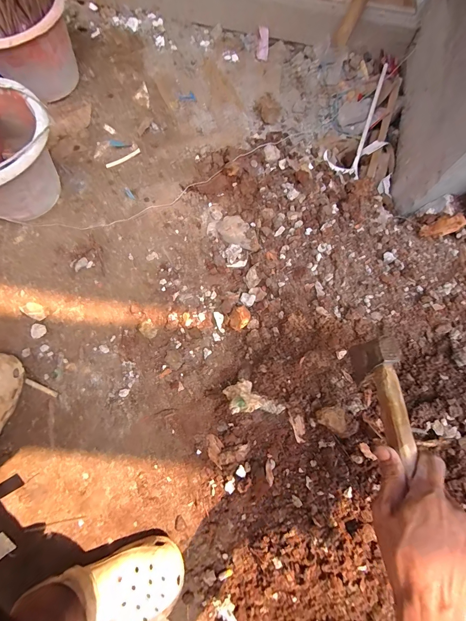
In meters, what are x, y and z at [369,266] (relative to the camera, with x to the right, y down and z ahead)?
(0.240, -0.078, 0.515)

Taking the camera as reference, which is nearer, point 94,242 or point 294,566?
point 294,566

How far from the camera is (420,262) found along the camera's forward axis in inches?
19.56

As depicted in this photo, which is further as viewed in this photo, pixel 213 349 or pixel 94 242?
pixel 94 242

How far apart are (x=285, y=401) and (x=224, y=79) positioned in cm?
79.2

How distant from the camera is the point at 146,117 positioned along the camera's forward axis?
2.442 feet

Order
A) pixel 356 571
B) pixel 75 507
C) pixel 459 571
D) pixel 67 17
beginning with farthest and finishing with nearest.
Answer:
pixel 67 17 > pixel 75 507 > pixel 356 571 > pixel 459 571

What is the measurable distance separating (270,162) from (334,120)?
210 mm

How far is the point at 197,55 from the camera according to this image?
84.8 cm

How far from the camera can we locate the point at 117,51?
0.778 m

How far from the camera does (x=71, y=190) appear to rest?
0.653 metres

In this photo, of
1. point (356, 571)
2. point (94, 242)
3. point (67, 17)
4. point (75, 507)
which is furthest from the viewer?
point (67, 17)

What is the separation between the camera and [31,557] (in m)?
0.484

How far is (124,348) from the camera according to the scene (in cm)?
57.7

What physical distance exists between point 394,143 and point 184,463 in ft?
2.781

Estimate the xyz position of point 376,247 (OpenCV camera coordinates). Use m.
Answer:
(0.263, -0.115, 0.541)

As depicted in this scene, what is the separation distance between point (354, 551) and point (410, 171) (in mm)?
719

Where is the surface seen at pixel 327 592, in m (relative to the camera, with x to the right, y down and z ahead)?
(0.126, 0.375, 0.391)

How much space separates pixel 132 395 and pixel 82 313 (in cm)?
20.2

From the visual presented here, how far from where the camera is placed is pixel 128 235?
66.1cm

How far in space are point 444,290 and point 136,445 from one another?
1.911 feet

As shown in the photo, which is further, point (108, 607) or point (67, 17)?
point (67, 17)

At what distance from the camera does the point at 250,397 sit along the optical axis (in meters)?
0.457
